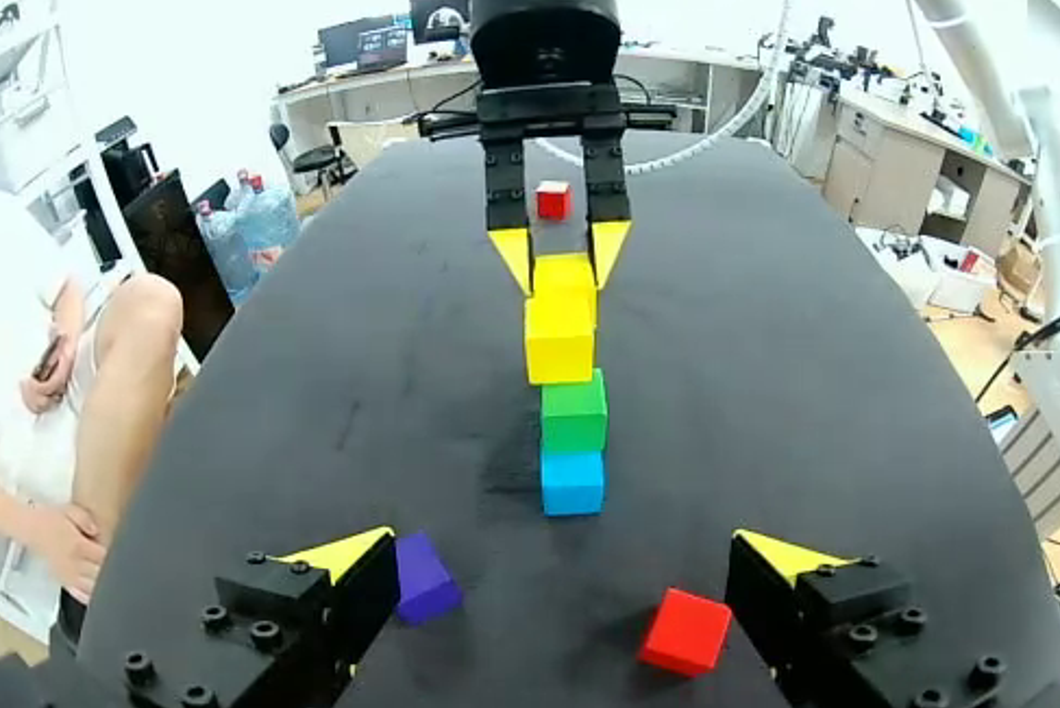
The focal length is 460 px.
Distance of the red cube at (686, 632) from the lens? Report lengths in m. 0.163 metres
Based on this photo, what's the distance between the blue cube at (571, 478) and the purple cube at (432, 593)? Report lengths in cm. 8.6 centimetres
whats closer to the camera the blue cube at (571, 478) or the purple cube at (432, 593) the purple cube
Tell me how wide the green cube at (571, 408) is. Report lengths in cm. 2.9 centimetres
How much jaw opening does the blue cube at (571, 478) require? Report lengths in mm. 29 millimetres
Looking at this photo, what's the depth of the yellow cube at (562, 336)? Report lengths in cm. 20.3 centimetres
